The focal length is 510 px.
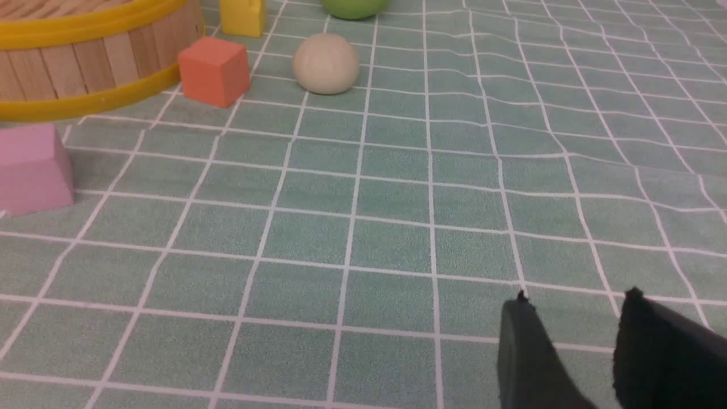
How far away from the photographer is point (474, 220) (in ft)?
1.011

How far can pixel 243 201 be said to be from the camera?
0.317m

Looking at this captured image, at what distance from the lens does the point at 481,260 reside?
285mm

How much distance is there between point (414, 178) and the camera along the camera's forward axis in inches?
13.28

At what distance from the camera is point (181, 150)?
35.5 cm

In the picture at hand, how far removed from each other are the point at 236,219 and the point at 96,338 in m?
0.096

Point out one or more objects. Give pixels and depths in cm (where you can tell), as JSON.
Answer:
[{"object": "yellow foam cube", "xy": [243, 16]}, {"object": "orange foam cube", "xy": [214, 70], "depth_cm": 37.5}, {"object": "shiny green apple", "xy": [354, 7]}, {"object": "pink foam cube", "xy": [31, 167], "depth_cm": 28.2}]

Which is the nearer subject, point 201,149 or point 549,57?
point 201,149

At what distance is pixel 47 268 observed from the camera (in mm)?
274

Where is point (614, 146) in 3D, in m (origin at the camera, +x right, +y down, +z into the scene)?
(0.176, -0.050, 0.381)

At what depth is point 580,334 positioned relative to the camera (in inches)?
9.86

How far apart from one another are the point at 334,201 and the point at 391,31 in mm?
259

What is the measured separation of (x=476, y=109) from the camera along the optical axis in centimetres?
40.7

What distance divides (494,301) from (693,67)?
37.3 centimetres

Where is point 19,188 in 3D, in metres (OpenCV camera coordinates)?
(-0.196, -0.014, 0.286)

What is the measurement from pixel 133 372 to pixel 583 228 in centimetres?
25.1

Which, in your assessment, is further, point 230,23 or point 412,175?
point 230,23

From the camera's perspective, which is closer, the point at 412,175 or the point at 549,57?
the point at 412,175
